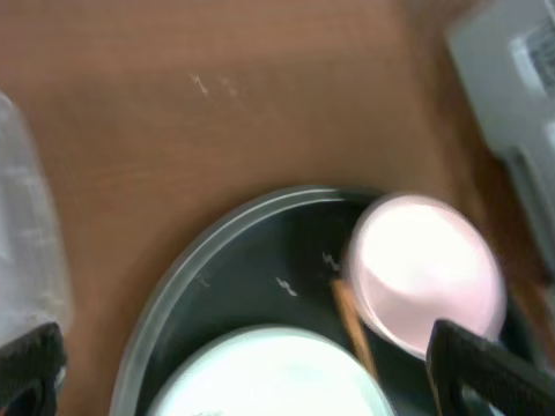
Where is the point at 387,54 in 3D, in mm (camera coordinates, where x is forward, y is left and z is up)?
(430, -123, 172)

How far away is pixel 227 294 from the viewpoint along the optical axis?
0.937 feet

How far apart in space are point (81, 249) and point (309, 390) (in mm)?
199

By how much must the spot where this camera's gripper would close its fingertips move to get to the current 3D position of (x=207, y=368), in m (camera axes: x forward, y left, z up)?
(0.163, 0.041, -0.078)

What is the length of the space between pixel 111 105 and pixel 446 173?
33.5 centimetres

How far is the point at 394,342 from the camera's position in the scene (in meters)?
0.27

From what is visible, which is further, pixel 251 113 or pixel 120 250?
pixel 251 113

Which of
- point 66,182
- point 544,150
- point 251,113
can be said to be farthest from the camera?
point 544,150

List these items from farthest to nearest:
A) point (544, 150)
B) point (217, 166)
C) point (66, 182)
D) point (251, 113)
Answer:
point (544, 150)
point (251, 113)
point (217, 166)
point (66, 182)

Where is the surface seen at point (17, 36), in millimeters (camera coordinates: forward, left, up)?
(288, 211, 140)

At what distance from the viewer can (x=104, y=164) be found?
28.4 centimetres

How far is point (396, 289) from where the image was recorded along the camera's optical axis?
33.6 centimetres

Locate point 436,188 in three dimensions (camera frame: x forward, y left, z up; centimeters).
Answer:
(39.6, -16.2, 1.9)

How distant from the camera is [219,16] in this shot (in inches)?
14.34

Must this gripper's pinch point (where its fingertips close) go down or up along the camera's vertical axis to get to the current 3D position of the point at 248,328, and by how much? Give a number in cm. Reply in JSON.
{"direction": "down", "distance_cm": 5.7}

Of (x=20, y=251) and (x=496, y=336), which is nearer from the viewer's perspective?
(x=20, y=251)

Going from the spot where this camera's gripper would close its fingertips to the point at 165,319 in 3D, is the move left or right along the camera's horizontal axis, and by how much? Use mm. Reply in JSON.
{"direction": "left", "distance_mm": 72}

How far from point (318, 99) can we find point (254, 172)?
10.9cm

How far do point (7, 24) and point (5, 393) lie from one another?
33.2 cm

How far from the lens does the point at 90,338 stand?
247mm

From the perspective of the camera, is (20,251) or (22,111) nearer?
(20,251)

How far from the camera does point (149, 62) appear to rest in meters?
0.32

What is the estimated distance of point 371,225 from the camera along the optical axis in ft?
0.99

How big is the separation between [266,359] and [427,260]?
0.552 ft

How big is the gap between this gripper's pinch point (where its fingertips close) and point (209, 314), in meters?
0.19

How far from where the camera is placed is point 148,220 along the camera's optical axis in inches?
11.19

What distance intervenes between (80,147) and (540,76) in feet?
1.42
